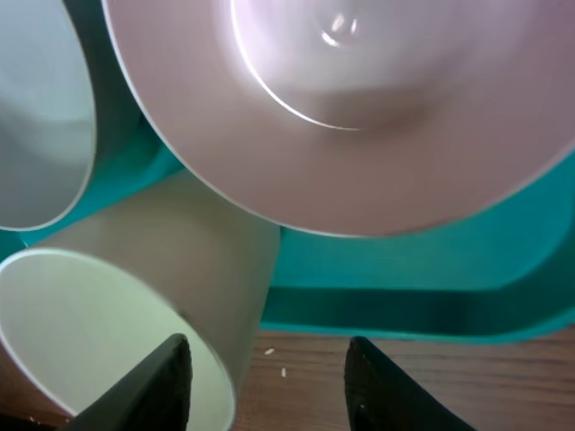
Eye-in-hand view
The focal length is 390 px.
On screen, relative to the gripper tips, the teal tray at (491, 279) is higher.
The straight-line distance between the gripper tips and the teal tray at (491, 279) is 10.7 cm.
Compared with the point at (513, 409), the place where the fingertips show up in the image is higher.
